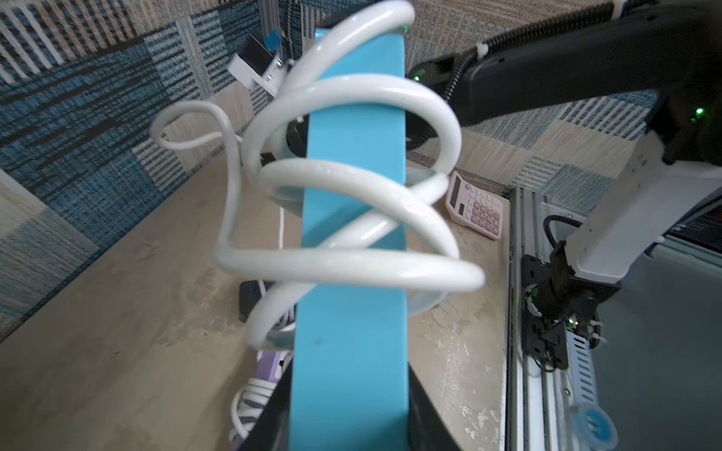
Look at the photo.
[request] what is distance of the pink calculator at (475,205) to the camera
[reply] About 58.8 centimeters.
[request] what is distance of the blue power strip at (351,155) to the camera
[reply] About 7.7 centimeters.
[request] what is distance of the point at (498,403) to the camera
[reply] About 38.6 centimeters.
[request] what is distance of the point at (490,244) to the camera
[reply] About 55.4 centimeters.
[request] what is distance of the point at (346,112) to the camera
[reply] About 7.8 centimeters.
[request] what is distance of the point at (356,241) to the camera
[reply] About 6.5 centimeters.
